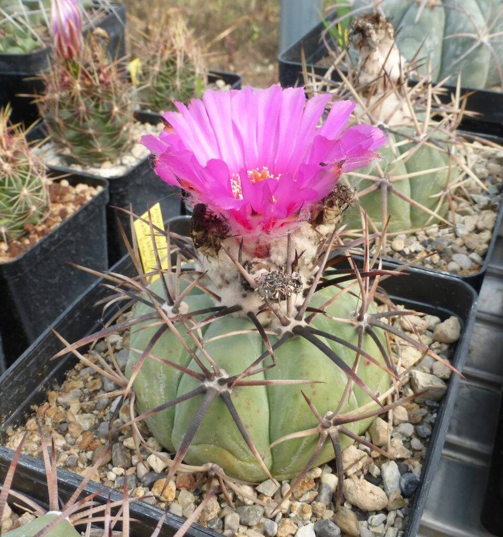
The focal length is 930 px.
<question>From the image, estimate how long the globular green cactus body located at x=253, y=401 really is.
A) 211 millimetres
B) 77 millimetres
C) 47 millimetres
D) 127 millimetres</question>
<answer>B</answer>
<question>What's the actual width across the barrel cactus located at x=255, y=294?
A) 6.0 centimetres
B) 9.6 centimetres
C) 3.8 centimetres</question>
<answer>B</answer>
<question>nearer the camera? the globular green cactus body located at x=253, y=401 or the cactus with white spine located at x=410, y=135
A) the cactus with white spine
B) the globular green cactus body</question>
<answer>B</answer>
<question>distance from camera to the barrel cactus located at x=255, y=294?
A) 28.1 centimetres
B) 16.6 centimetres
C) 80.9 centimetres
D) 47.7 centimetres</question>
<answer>A</answer>
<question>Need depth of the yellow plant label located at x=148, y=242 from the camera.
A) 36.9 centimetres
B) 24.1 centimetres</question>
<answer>A</answer>
